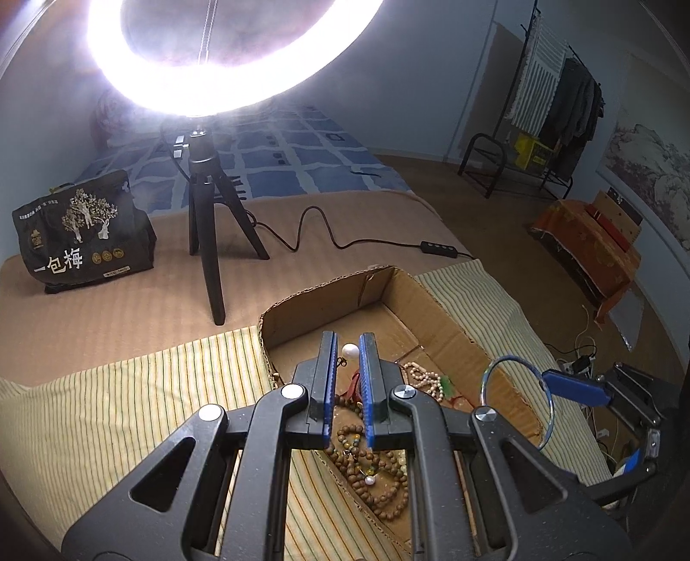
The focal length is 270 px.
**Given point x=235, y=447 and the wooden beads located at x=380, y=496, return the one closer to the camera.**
Point x=235, y=447

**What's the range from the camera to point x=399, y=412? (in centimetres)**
7.3 cm

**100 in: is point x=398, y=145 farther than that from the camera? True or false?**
False

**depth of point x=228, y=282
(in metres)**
0.315 m

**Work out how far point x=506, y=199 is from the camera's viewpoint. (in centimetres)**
164.1 cm

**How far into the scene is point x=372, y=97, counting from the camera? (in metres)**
1.360 m

